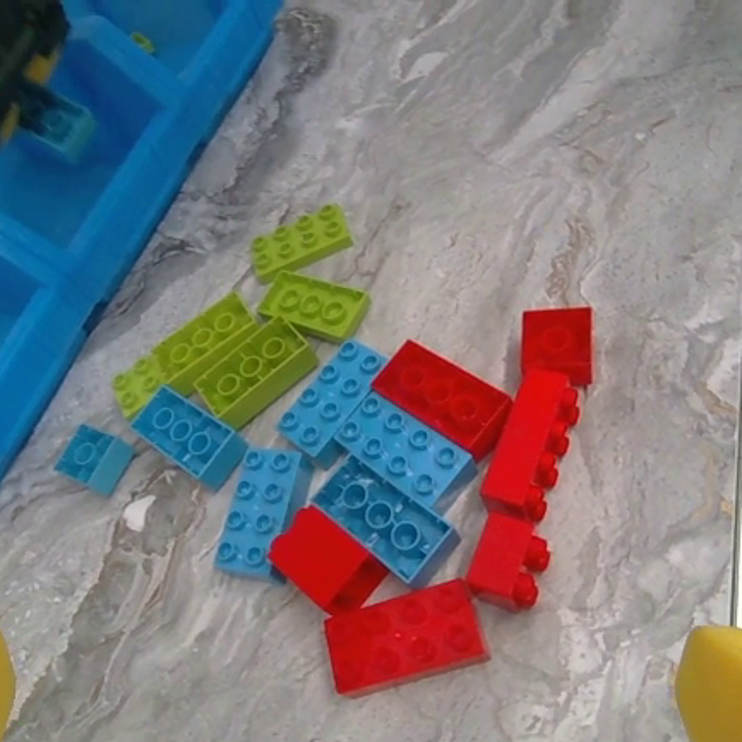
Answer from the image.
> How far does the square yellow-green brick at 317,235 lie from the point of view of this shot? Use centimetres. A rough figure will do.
Roughly 42 cm.
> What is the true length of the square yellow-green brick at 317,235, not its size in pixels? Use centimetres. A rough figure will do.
Roughly 6 cm.
